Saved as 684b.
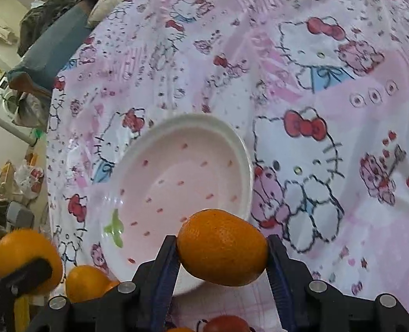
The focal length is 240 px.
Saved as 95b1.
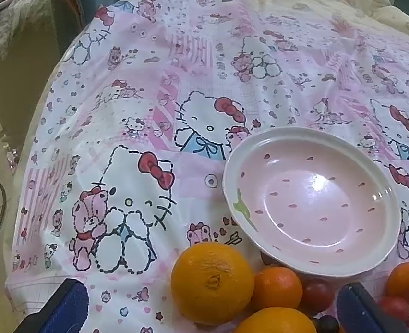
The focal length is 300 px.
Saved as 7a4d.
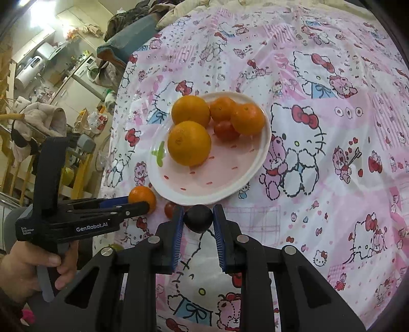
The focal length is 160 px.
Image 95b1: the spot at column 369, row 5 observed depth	42.1 inches
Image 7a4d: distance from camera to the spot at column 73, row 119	68.4 inches
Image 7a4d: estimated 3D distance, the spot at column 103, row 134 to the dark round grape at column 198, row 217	76.8 inches
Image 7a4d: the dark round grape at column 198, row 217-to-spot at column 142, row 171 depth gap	6.5 inches
